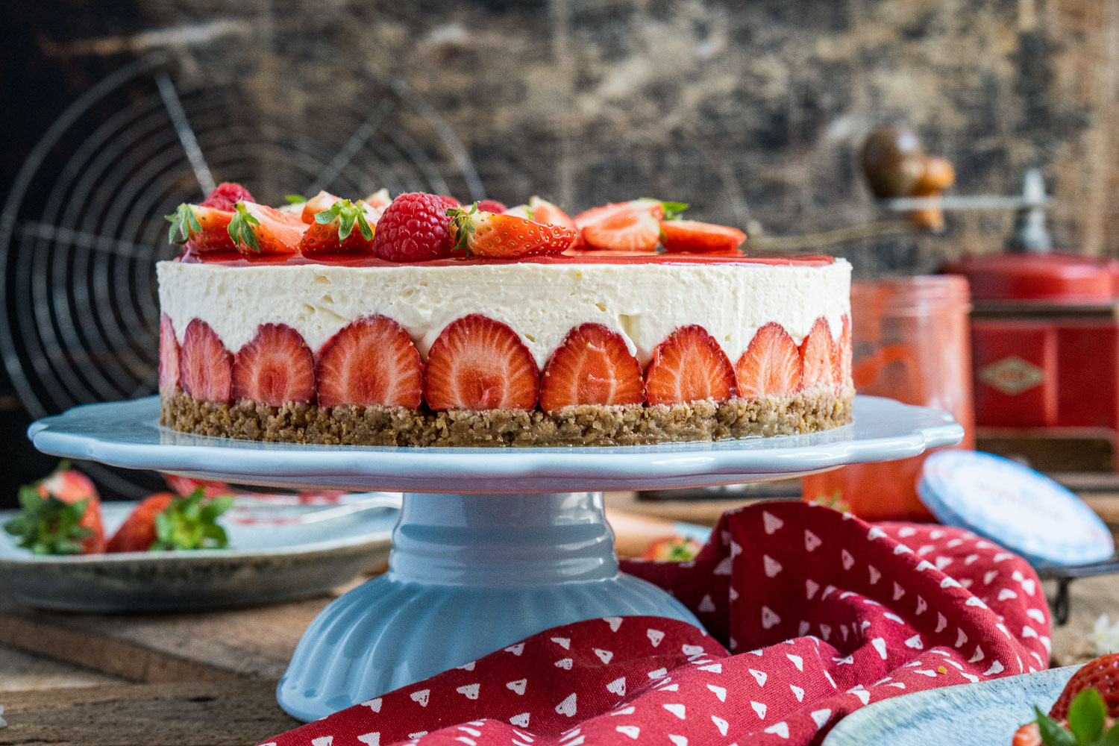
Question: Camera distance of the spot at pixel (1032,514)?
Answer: 71.1 cm

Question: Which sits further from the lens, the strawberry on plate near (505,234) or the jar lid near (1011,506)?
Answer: the jar lid

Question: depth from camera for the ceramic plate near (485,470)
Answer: 50.4 cm

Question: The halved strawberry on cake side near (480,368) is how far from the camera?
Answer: 56.8 cm

